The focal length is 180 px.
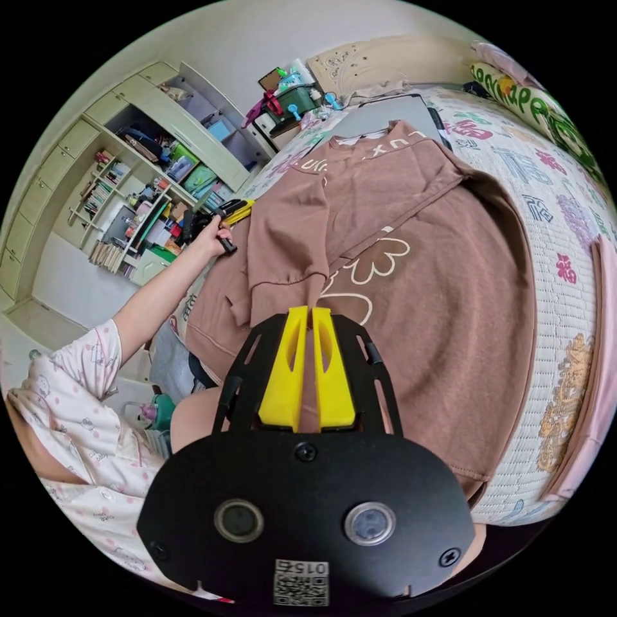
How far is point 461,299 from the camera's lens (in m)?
0.227

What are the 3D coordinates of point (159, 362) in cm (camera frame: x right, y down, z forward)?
(-112.7, 35.2, 106.0)

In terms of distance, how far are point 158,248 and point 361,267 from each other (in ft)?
13.927

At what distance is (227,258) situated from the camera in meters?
0.655

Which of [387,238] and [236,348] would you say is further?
[236,348]

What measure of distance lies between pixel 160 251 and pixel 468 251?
4.364 m

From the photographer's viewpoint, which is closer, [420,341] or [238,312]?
[420,341]

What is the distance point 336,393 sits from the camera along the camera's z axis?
6.8 centimetres

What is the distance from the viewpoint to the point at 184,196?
259.9cm

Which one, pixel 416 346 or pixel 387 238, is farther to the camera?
pixel 387 238

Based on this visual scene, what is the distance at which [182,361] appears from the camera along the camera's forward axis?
2.972 ft

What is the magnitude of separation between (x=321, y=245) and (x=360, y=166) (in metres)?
0.388

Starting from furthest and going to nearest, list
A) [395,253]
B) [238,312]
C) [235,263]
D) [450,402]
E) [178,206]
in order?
[178,206]
[235,263]
[238,312]
[395,253]
[450,402]

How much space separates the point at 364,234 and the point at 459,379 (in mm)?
326

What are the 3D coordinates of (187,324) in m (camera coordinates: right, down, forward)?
(-0.521, 0.038, 0.675)

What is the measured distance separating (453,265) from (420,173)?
313mm

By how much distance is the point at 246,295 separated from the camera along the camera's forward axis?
0.465 meters

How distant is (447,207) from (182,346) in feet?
4.280

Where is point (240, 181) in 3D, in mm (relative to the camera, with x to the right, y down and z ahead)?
(-1572, -3005, 3267)

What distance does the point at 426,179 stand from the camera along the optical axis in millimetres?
327

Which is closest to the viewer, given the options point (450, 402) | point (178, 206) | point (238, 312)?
point (450, 402)

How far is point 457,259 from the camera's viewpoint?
0.817 ft

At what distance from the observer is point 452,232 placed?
0.268m
